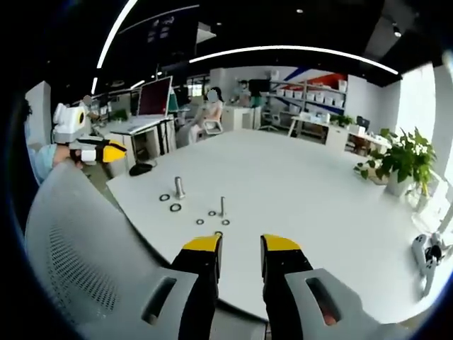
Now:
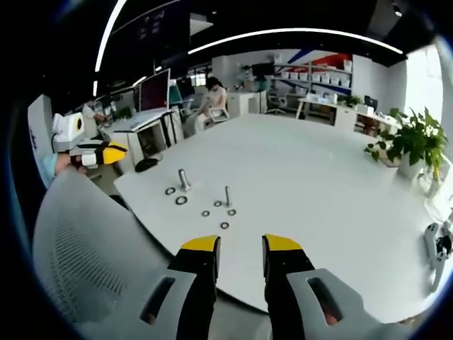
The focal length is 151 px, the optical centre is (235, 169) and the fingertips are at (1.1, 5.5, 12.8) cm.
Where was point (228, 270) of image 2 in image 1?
[224, 277]
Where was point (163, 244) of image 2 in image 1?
[157, 250]
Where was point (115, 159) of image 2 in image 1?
[114, 158]
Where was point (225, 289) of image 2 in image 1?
[222, 295]
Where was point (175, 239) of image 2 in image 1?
[170, 246]
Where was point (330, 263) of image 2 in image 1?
[326, 267]
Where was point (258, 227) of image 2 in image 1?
[252, 237]
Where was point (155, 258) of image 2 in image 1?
[149, 264]
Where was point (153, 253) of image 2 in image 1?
[147, 259]
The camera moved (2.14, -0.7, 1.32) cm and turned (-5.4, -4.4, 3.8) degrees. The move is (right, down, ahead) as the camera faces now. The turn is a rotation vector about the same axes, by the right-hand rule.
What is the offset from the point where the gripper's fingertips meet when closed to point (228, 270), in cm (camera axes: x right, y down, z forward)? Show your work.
Match in image 1: (224, 277)
Lens distortion: large, but it mostly cancels out here
With the camera's turn undone = (224, 277) rotated by (5.4, 4.4, -3.8) degrees = (242, 257)
Disparity in x = 242 - 228 = 14 px
Pixels from centre = 242 - 235 = 7 px
Depth = (focal length * move right - pixels from centre * move ahead) / disparity = (151 * 2.14 - 7 * 1.32) / 14 = (323.14 - 9.24) / 14 = 313.9 / 14 = 22.4 cm
Right of the camera ~ -1.2 cm
Down from the camera ~ 17.9 cm
From the fingertips = (right, down, depth) - fingertips = (-1.2, 17.9, 22.4) - (1.1, 5.5, 12.8) = (-2.3, 12.4, 9.6) cm
Between the fingers? no
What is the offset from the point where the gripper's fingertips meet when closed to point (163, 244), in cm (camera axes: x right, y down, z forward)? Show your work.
Match in image 1: (157, 250)
Lens distortion: too large to triangulate
Depth by eye ~ 27.4 cm
Right of the camera ~ -16.0 cm
Down from the camera ~ 16.4 cm
From the fingertips = (right, down, depth) - fingertips = (-16.0, 16.4, 27.4) - (1.1, 5.5, 12.8) = (-17.1, 10.9, 14.6) cm
Between the fingers? no
